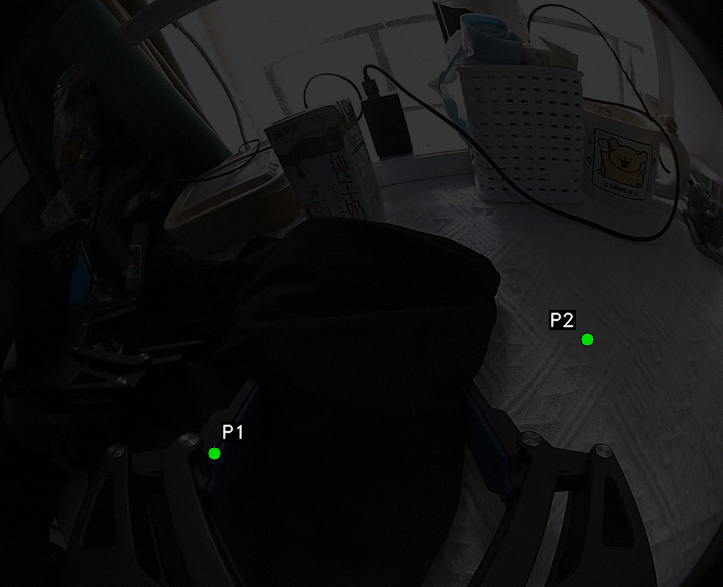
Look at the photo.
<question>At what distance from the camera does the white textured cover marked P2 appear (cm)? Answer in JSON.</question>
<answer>{"result_cm": 11}</answer>
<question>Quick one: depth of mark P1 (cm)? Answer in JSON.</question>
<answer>{"result_cm": 6}</answer>
